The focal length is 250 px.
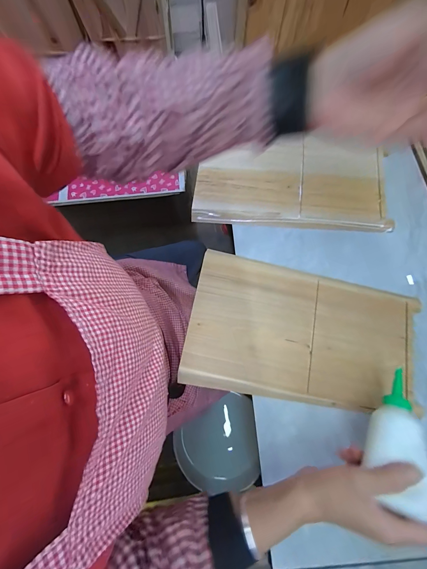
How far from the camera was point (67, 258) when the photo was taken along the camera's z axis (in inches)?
7.62

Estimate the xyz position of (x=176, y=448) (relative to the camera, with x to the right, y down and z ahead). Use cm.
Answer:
(-9.8, 44.3, 67.0)

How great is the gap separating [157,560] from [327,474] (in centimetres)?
20.3

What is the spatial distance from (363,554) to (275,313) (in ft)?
1.16

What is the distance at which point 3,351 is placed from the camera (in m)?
0.14

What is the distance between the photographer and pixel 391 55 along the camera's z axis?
199 mm

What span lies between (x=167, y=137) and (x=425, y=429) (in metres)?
0.54

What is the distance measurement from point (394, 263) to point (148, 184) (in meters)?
0.72

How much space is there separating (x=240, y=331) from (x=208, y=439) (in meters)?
0.79

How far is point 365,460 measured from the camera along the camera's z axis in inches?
11.15

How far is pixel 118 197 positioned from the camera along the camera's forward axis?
832mm

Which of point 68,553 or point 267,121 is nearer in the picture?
point 68,553

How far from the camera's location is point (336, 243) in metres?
0.47

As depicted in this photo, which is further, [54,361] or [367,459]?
[367,459]

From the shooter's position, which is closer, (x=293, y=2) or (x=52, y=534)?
(x=52, y=534)

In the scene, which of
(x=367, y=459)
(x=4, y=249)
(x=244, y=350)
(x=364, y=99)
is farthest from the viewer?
(x=244, y=350)

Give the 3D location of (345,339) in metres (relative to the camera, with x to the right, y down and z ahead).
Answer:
(0.213, 0.089, 0.408)

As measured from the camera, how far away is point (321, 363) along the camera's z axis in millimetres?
397

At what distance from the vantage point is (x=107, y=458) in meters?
0.18

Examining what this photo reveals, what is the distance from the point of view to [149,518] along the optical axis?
294mm

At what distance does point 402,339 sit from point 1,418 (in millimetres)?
502

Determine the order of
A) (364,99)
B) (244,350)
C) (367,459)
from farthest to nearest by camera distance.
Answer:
1. (244,350)
2. (367,459)
3. (364,99)

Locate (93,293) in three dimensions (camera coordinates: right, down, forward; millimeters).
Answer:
(-96, 7, 202)
